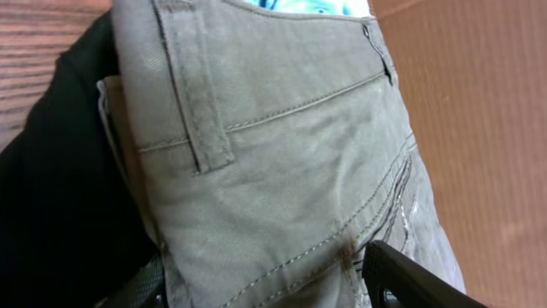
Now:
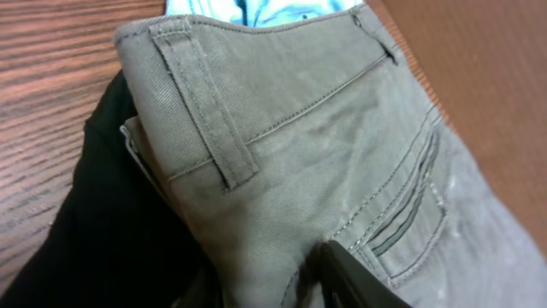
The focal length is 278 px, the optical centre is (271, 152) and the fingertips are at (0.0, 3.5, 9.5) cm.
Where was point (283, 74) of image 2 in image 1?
[288, 64]
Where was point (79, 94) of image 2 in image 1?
[51, 19]
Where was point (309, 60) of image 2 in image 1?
[319, 55]
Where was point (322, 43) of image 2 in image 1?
[334, 41]
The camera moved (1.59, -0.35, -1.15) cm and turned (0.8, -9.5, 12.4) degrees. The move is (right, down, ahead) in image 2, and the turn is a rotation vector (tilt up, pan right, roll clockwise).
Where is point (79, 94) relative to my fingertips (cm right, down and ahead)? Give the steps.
Match in image 1: (51, 19)
Lens distortion: small
Without the rotation = (51, 19) rotated by (-0.8, 9.5, -12.4) degrees = (99, 78)
Shift in x = 99 - 79 = 20 px
Pixels from centre = 99 - 271 = -172 px
Depth = (focal length * move right - pixels from centre * move ahead) / shift = (278 * 1.59 - (-172) * (-1.15)) / 20 = (442.02 - 197.8) / 20 = 244.22 / 20 = 12.2 cm
Right of the camera = (x - centre x) * depth / focal length = (79 - 271) * 12.2 / 278 = -8.4 cm
Down from the camera = (y - centre y) * depth / focal length = (94 - 152) * 12.2 / 278 = -2.5 cm
Offset = (right, down, depth) - fingertips = (-8.4, -2.5, 12.2) - (0.0, 3.5, 9.5) = (-8.4, -6.0, 2.7) cm
Between the fingers? no
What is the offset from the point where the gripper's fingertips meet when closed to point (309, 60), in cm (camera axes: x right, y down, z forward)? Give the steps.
Match in image 1: (319, 55)
Lens distortion: small
Without the rotation = (319, 55) rotated by (-0.8, 9.5, -12.4) degrees = (345, 42)
Shift in x = 345 - 309 = 36 px
Pixels from centre = 345 - 271 = 74 px
Depth = (focal length * move right - pixels from centre * move ahead) / shift = (278 * 1.59 - 74 * (-1.15)) / 36 = (442.02 - (-85.1)) / 36 = 527.12 / 36 = 14.6 cm
Right of the camera = (x - centre x) * depth / focal length = (309 - 271) * 14.6 / 278 = 2.0 cm
Down from the camera = (y - centre y) * depth / focal length = (60 - 152) * 14.6 / 278 = -4.8 cm
Offset = (right, down, depth) - fingertips = (2.0, -4.8, 14.6) - (0.0, 3.5, 9.5) = (2.0, -8.3, 5.1) cm
Between the fingers? no
